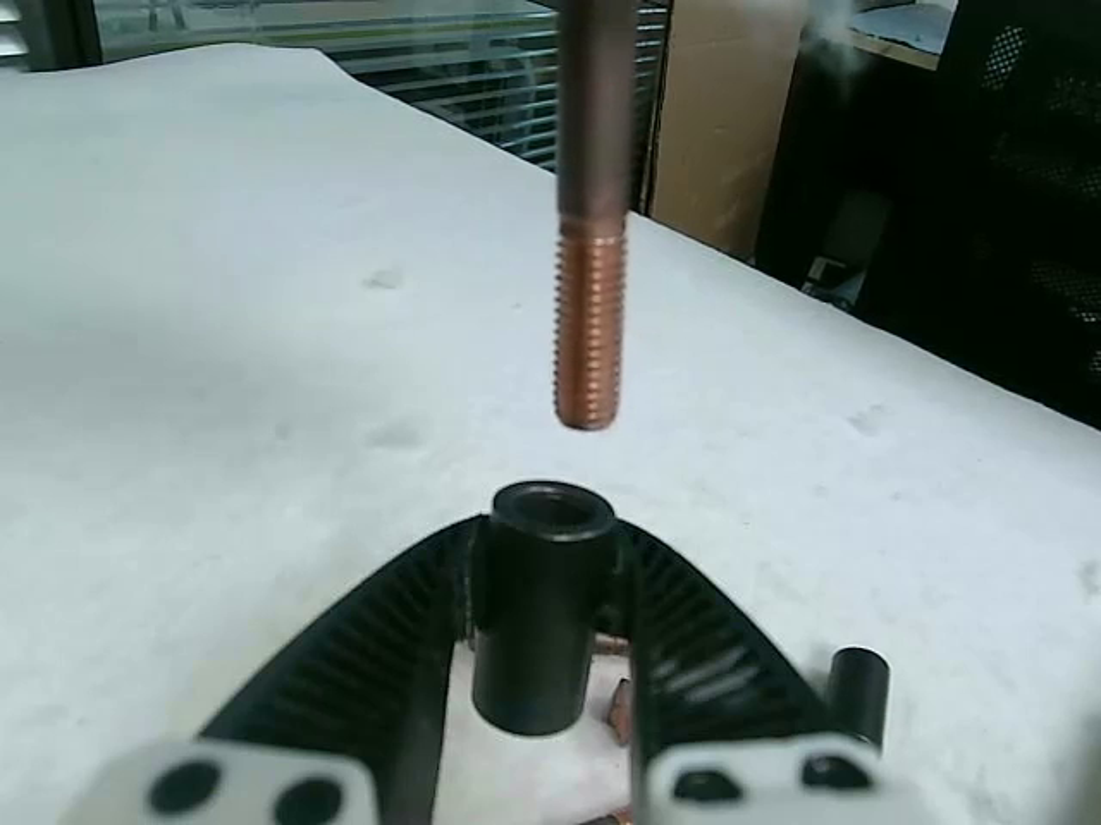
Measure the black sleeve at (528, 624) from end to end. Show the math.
Actual span ~ 4.3 cm
Opposite edges: (499, 728), (568, 485)
Span in the image = sqrt((568 - 499)**2 + (728 - 485)**2) = 253 px
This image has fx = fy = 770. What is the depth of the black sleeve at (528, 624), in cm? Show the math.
Depth = focal length * actual span / span in the image = 770 * 4.3 / 253 = 13.1 cm
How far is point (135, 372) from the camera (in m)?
0.30
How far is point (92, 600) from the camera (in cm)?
22.1
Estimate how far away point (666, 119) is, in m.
1.17
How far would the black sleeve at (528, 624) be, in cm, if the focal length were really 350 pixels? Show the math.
Depth = focal length * actual span / span in the image = 350 * 4.3 / 253 = 5.9 cm
